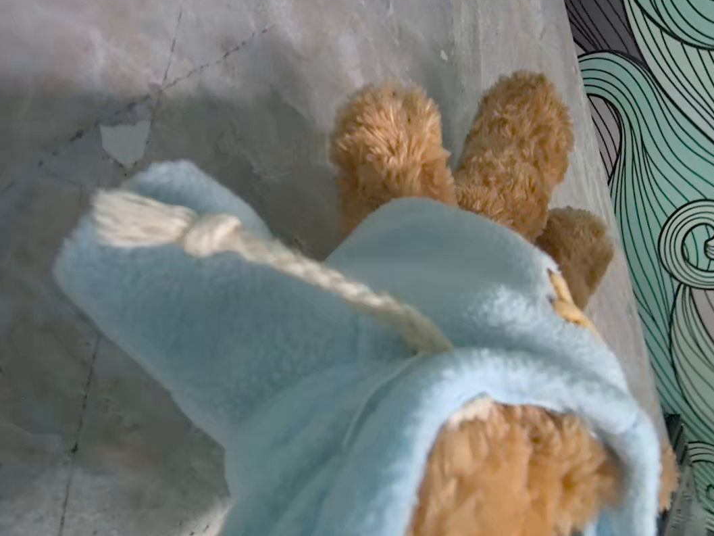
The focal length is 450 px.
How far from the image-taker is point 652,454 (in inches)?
3.22

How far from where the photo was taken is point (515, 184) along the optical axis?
0.794 feet

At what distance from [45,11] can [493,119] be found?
0.204 metres

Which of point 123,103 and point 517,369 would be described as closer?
point 517,369

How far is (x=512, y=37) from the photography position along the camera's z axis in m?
0.448

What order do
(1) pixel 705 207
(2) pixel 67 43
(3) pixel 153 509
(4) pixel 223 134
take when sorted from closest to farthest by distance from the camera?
(3) pixel 153 509 < (2) pixel 67 43 < (4) pixel 223 134 < (1) pixel 705 207

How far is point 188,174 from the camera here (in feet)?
0.337

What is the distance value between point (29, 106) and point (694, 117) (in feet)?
2.232

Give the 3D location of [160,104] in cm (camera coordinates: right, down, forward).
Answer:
(-7.6, -5.9, 20.0)

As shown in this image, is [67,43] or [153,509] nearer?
[153,509]

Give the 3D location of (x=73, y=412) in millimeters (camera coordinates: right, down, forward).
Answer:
(-90, 44, 155)

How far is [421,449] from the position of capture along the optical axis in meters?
0.065

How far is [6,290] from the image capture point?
0.153 meters

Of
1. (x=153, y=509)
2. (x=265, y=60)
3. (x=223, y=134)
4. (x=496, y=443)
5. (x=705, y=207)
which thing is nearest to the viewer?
(x=496, y=443)

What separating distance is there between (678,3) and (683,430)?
1.797ft

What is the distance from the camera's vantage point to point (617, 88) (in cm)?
61.5

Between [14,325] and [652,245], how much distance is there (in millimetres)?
705

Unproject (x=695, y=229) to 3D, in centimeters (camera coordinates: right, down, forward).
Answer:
(46.2, -4.9, 57.6)

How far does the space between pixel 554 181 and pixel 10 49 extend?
23.8cm

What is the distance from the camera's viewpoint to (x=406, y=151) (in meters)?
0.176

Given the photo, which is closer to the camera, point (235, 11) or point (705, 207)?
point (235, 11)

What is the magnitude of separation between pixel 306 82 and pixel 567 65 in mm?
423

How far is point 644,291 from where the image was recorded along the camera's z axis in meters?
0.629
